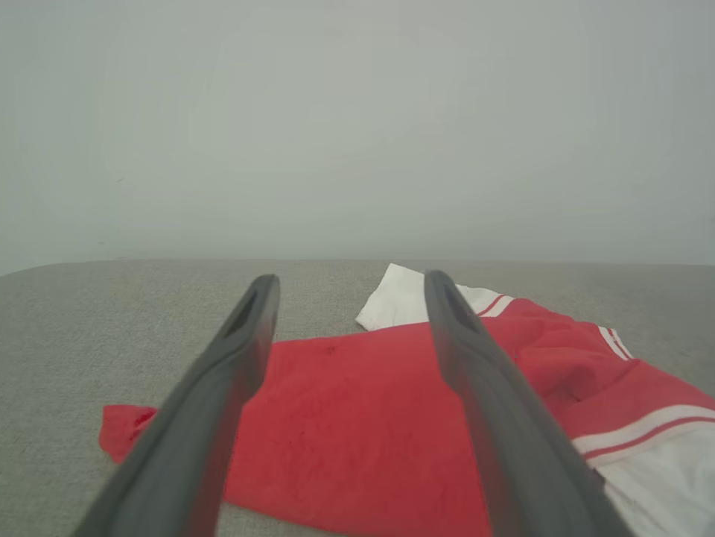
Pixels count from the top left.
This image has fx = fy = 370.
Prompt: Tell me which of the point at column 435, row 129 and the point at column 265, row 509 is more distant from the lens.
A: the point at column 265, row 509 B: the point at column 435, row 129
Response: B

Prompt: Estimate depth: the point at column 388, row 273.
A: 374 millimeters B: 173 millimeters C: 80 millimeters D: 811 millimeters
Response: A

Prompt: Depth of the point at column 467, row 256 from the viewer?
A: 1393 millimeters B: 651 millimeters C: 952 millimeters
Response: B

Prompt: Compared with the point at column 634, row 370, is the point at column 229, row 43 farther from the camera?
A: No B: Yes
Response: B

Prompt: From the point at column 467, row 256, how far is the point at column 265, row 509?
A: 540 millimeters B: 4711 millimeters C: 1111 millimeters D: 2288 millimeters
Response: A

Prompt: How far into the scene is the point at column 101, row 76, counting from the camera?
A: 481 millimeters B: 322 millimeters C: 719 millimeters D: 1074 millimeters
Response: A

